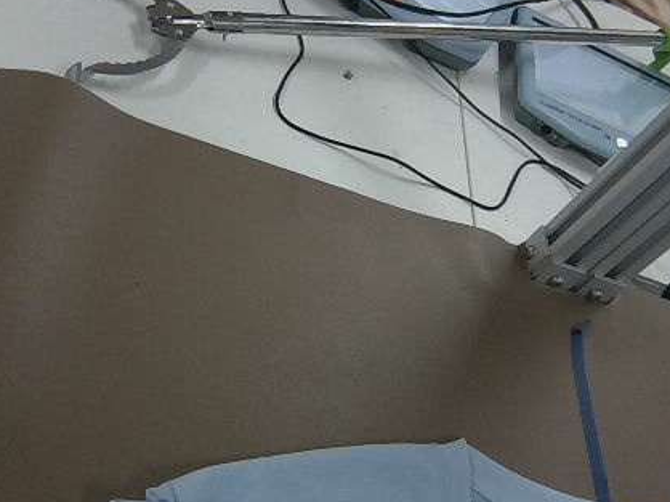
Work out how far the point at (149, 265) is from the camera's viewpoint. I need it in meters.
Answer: 0.386
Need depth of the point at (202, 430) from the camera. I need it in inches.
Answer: 13.6
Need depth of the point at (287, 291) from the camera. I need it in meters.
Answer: 0.413
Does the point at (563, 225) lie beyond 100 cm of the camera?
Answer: No
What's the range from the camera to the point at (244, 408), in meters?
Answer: 0.360
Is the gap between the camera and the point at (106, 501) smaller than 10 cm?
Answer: No
